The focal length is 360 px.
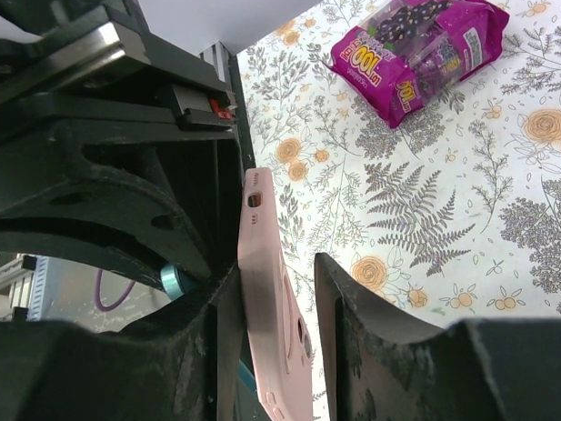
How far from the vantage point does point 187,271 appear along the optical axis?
13.2 centimetres

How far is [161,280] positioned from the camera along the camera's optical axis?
0.134 m

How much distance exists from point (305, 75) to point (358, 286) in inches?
19.94

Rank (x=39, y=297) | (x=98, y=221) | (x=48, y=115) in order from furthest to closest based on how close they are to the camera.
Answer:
1. (x=39, y=297)
2. (x=98, y=221)
3. (x=48, y=115)

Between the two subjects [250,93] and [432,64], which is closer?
[432,64]

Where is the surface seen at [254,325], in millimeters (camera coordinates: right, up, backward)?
(-11, -47, -144)

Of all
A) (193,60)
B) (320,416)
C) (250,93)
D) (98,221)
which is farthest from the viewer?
(250,93)

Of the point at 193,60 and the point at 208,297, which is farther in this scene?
the point at 193,60

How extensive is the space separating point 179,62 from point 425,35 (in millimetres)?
364

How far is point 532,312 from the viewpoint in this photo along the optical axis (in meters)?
0.311

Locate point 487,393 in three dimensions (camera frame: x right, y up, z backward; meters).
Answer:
(0.018, -0.016, -0.030)

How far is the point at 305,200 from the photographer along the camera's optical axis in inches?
18.53

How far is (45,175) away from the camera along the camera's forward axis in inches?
2.62

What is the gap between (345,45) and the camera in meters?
0.450

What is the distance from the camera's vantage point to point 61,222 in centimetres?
10.1

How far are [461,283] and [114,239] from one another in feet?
1.091

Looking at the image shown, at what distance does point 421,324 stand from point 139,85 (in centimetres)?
9.3

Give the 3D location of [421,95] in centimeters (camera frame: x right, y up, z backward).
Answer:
(16.5, 13.4, -41.5)

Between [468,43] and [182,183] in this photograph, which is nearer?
[182,183]

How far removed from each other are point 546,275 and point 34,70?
1.276 feet

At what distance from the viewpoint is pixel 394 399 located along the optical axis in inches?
2.09

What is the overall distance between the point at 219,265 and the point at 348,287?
2.10 inches

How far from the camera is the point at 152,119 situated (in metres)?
0.091
